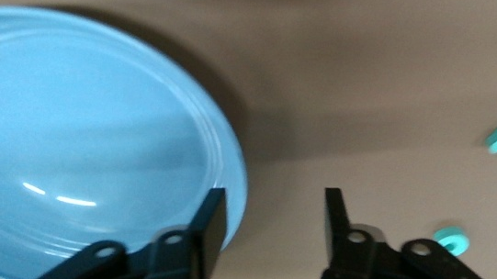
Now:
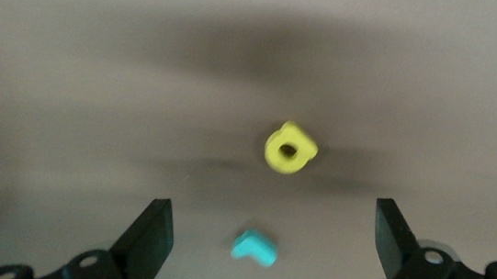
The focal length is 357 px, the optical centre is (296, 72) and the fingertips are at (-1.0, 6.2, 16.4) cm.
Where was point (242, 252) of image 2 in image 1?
out of view
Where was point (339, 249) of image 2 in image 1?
out of view
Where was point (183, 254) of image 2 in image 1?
[438, 159]
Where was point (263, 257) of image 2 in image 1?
out of view
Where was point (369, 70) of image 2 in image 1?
out of view
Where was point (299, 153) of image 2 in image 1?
out of view
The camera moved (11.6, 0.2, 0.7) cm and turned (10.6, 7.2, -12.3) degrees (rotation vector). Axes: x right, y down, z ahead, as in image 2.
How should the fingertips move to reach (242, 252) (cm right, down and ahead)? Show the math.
Match in image 1: out of view, so can't triangulate
Estimated depth ≈ 21.5 cm
Right of the camera = (x - centre x) * depth / focal length = (242 - 296) * 21.5 / 357 = -3.3 cm
Down from the camera = (y - centre y) * depth / focal length = (252 - 72) * 21.5 / 357 = 10.8 cm
Offset = (right, down, depth) - fingertips = (-3.3, 10.8, 21.5) - (-1.0, 6.2, 16.4) = (-2.3, 4.6, 5.1) cm
Between the fingers? no
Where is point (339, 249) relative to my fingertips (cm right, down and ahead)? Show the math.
Match in image 1: out of view, so can't triangulate
Estimated depth ≈ 22.8 cm
Right of the camera = (x - centre x) * depth / focal length = (339 - 296) * 22.8 / 357 = 2.7 cm
Down from the camera = (y - centre y) * depth / focal length = (249 - 72) * 22.8 / 357 = 11.3 cm
Offset = (right, down, depth) - fingertips = (2.7, 11.3, 22.8) - (-1.0, 6.2, 16.4) = (3.7, 5.1, 6.4) cm
Between the fingers? no
